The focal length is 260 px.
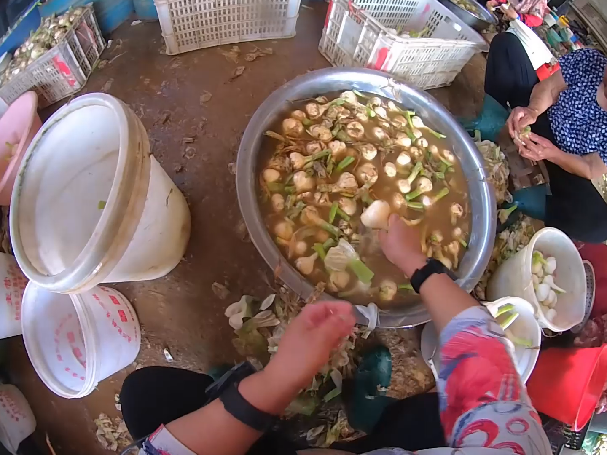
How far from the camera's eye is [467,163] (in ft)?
2.17

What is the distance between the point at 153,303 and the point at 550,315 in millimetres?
1051

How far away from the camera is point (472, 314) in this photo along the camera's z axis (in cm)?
28.8

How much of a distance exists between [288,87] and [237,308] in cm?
54.0

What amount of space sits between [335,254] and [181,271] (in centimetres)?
38.9

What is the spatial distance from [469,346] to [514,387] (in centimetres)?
9.6

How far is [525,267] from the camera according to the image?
17.38 inches

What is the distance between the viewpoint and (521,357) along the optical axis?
1.406 feet

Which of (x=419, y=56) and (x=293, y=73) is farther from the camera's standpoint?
(x=293, y=73)

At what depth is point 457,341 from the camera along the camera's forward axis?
284mm

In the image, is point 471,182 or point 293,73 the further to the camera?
point 293,73

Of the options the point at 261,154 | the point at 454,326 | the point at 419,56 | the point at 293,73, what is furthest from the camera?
the point at 293,73

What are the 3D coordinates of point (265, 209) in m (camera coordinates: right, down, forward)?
(-0.079, -0.037, 0.536)

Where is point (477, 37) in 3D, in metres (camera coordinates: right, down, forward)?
(0.658, -0.766, 0.641)

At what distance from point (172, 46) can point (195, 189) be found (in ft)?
2.09

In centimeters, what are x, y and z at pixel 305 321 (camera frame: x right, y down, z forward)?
(0.1, 10.1, 26.7)

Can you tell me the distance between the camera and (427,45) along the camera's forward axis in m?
0.56

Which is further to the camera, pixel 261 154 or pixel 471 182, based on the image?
pixel 471 182

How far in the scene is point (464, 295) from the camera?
352mm

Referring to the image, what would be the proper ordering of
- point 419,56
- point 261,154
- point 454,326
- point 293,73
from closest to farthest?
point 454,326, point 261,154, point 419,56, point 293,73

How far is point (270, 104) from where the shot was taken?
1.809 ft

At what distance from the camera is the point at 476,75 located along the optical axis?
1036 millimetres

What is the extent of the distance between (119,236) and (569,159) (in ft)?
3.67
